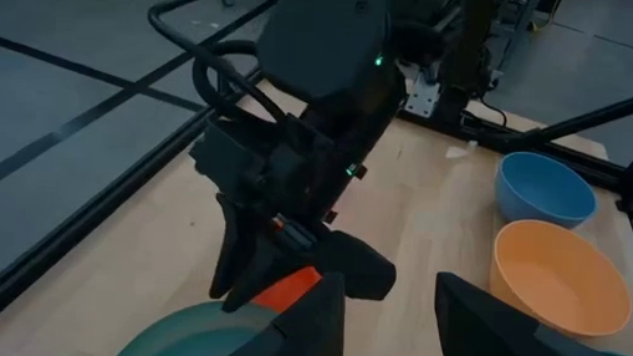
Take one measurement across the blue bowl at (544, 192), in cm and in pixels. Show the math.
Physical size ~ 15.5 cm
Opposite edges: (495, 183), (593, 196)
Size in the image = sqrt((593 - 495)**2 + (196 - 183)**2) = 99 px
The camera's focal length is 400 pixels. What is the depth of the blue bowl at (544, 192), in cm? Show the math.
Depth = focal length * physical size / size in the image = 400 * 15.5 / 99 = 62.6 cm
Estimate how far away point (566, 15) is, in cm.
406.7
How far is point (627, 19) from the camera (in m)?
4.40
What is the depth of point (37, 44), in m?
1.99
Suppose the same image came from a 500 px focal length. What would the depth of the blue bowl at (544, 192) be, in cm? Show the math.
Depth = focal length * physical size / size in the image = 500 * 15.5 / 99 = 78.3 cm
